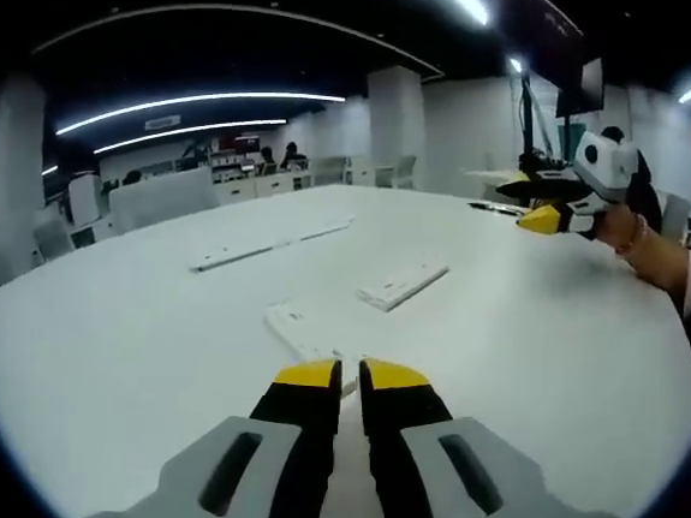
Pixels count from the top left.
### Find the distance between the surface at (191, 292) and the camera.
0.27m

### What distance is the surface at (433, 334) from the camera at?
0.18m

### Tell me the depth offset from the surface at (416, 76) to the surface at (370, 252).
-3.62m

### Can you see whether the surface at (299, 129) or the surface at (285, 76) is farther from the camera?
The surface at (299, 129)

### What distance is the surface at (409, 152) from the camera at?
4.25m

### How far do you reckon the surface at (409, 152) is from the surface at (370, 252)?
4.50m

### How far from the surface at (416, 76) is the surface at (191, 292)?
5.48m

